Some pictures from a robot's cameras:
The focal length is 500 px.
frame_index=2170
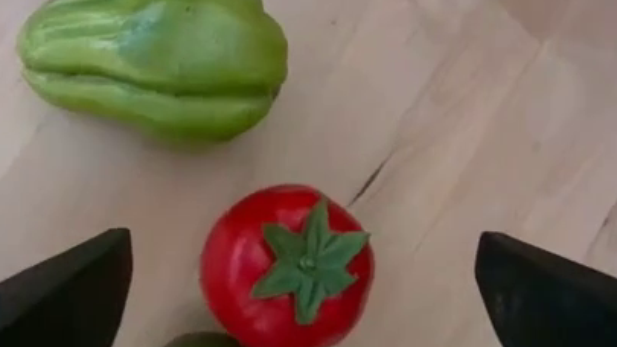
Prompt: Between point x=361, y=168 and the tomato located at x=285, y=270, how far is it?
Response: It's about 9.5 centimetres.

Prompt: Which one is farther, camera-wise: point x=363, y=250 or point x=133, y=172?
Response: I'd go with point x=133, y=172.

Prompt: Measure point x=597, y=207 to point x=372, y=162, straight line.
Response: 14.6 centimetres or so.

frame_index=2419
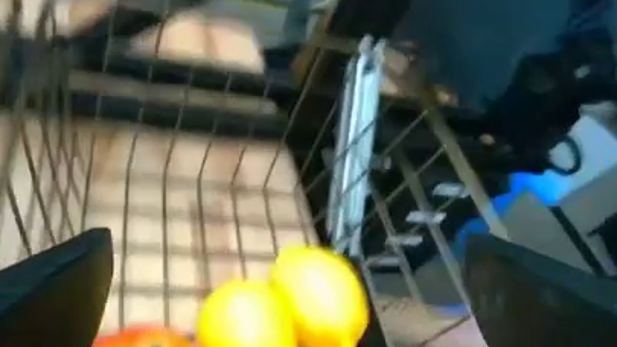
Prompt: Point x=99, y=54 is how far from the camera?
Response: 29.9 centimetres from the camera.

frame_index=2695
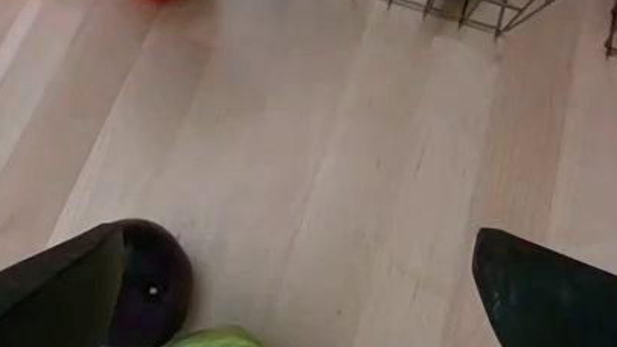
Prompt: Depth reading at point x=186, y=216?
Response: The camera is 28.8 centimetres from point x=186, y=216.

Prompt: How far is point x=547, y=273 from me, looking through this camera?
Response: Roughly 8.8 centimetres.

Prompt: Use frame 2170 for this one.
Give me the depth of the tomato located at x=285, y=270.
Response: 17.3 centimetres from the camera.

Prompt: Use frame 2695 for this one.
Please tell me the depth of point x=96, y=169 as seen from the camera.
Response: Its depth is about 29.0 centimetres.

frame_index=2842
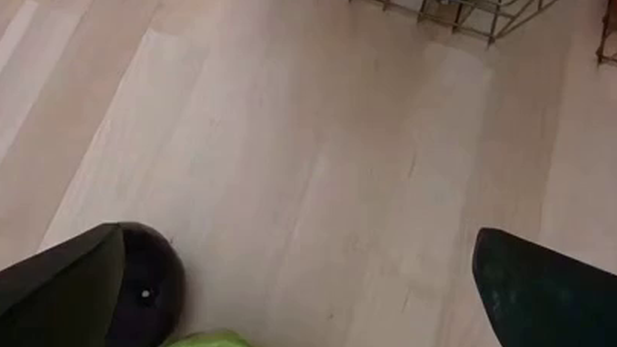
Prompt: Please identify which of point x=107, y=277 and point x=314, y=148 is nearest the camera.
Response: Pretty sure it's point x=107, y=277.

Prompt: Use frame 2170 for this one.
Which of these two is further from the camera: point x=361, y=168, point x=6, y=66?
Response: Point x=361, y=168, I'd say.

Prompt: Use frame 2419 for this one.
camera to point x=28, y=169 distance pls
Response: Roughly 29.1 centimetres from the viewpoint.

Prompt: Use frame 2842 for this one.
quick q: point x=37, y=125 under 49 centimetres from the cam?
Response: Yes.

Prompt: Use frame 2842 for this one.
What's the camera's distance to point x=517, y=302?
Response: Maybe 9.5 centimetres.

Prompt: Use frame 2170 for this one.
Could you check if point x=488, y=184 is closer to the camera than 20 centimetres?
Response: No.

